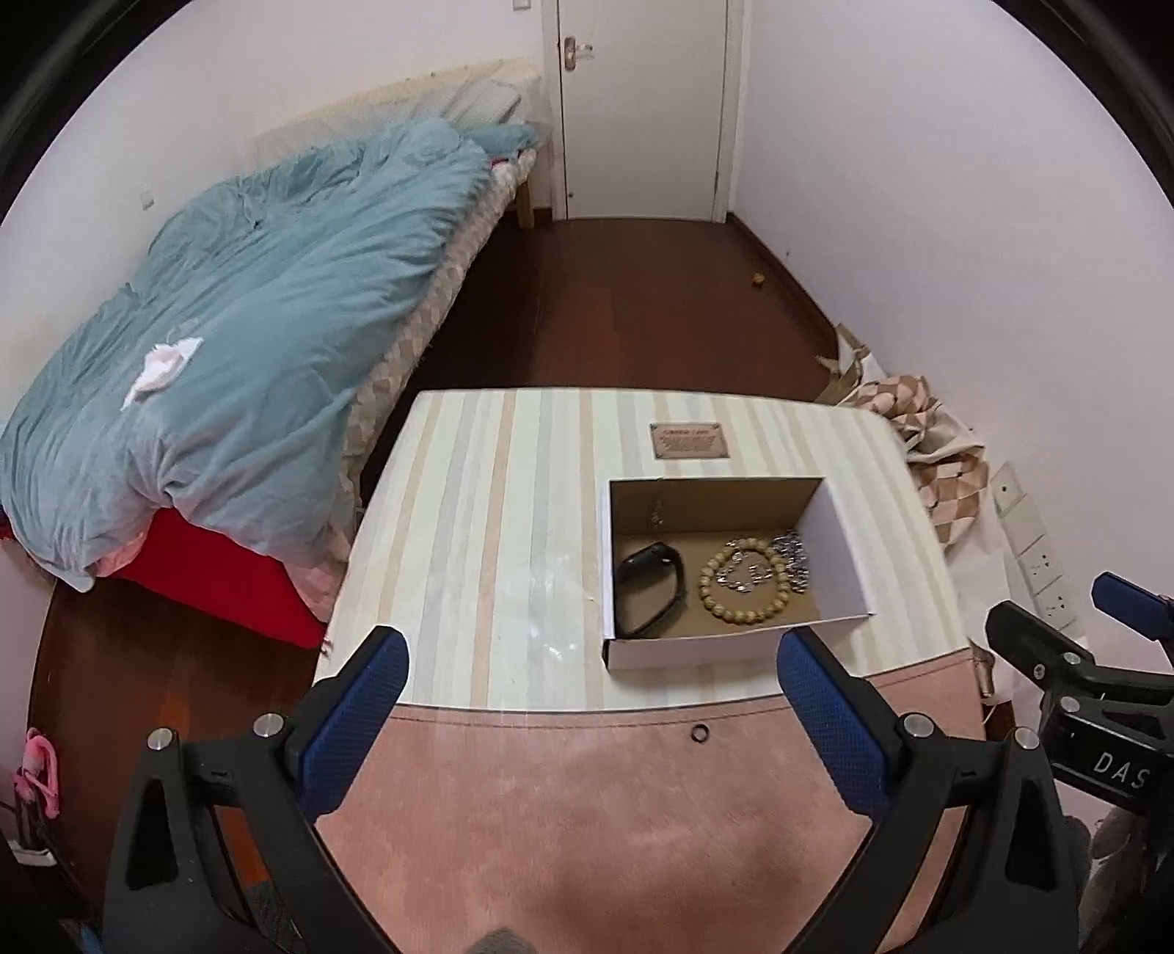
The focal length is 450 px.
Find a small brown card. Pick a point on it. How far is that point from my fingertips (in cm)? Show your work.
Where the fingertips would meet: at (589, 615), depth ≈ 13.1 cm
Small brown card: at (674, 442), depth ≈ 44.0 cm
Forward = object depth - fingertip depth = 44.0 - 13.1 = 30.9 cm
Right of the fingertips ≈ 8.4 cm
Down from the fingertips ≈ -9.0 cm
Total distance = √(forward² + right² + down²) = √(30.9² + 8.4² + (-9.0)²) = 33.3 cm
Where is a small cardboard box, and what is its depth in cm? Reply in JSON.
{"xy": [695, 514], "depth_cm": 35.2}
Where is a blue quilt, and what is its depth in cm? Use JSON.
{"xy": [295, 266], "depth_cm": 48.3}
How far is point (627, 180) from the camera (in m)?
1.89
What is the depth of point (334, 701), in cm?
7.2
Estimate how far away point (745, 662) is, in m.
0.31
